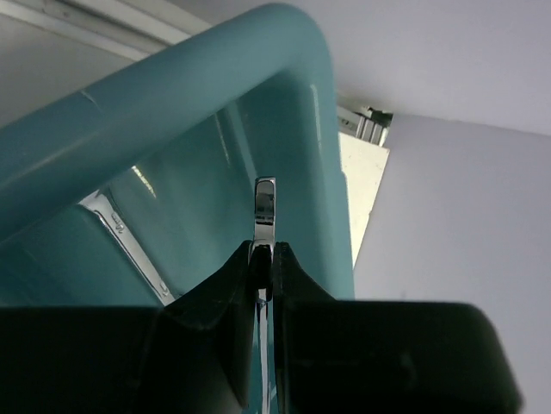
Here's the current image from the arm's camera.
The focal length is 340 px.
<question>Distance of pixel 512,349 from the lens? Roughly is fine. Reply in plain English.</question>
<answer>Pixel 512,349 sits 38 centimetres from the camera.</answer>
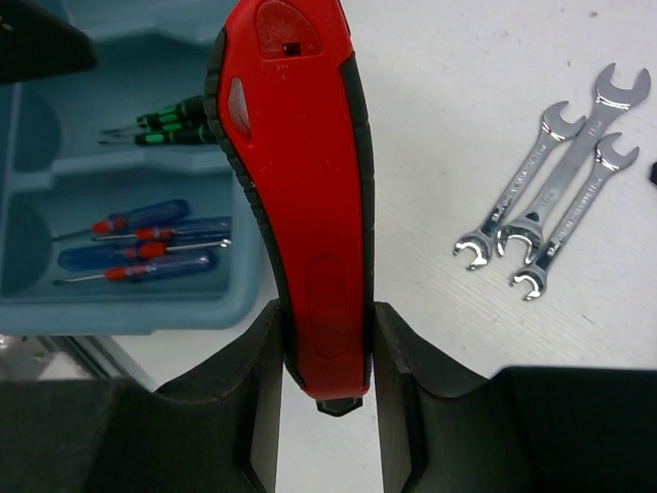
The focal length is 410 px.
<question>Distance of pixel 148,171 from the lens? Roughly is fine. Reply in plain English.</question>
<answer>Pixel 148,171 sits 34 centimetres from the camera.</answer>
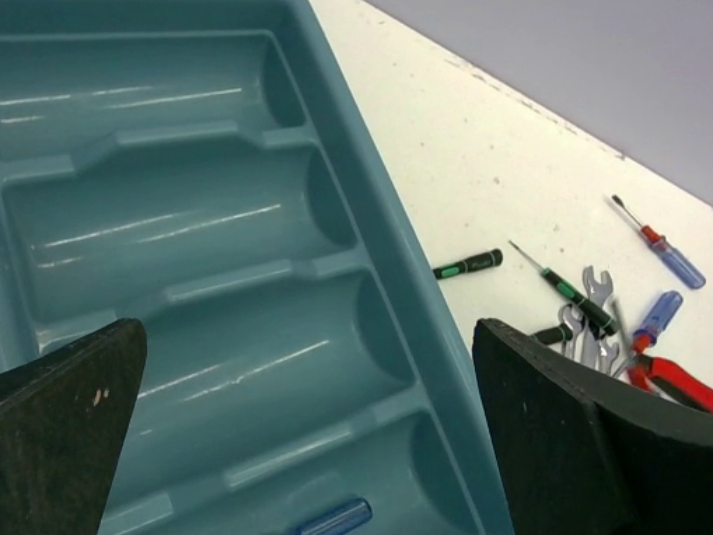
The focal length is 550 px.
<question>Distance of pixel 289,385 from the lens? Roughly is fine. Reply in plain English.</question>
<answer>Pixel 289,385 sits 42 centimetres from the camera.</answer>
